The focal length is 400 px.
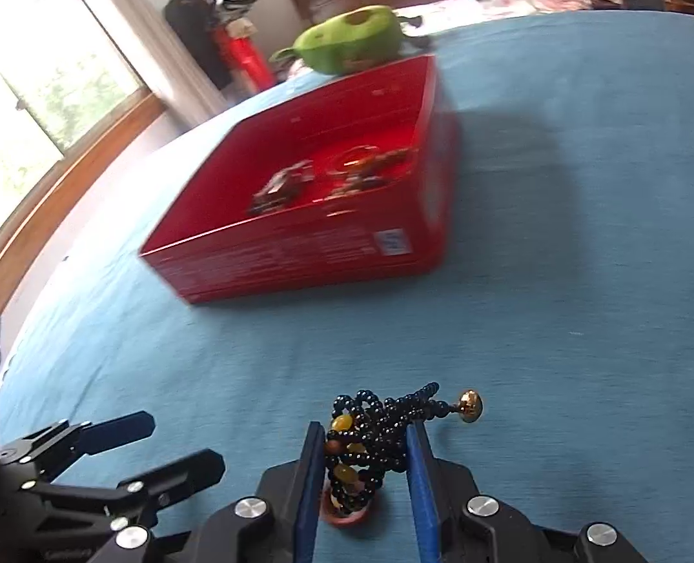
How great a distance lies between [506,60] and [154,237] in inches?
17.83

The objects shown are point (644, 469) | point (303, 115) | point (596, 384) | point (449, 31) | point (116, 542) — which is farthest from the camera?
point (449, 31)

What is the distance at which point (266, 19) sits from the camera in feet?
7.803

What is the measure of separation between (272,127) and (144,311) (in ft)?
0.831

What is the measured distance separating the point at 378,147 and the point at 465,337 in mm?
245

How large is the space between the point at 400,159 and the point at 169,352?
263 millimetres

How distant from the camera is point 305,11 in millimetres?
2350

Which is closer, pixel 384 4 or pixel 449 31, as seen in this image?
pixel 449 31

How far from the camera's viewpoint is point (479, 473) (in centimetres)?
15.4

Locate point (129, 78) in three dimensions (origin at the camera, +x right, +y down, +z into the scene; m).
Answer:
(-1.216, -1.180, 1.779)

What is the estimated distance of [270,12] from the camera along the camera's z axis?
2.359m

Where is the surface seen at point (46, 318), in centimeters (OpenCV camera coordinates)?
(-56.0, 4.8, 58.1)

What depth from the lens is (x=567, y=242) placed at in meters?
0.213

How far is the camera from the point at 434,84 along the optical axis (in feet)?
0.928

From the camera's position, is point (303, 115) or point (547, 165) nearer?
point (547, 165)

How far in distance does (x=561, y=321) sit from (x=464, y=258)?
0.076m

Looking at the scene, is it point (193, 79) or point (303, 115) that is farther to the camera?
point (193, 79)

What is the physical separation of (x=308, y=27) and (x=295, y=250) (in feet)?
9.326

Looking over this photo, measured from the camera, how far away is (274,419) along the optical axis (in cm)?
22.3

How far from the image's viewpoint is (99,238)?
69.0cm

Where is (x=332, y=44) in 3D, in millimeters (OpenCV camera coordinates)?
(-28, -388, 564)

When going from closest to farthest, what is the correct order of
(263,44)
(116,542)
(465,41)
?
(116,542) < (465,41) < (263,44)

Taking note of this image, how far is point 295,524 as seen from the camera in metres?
0.070
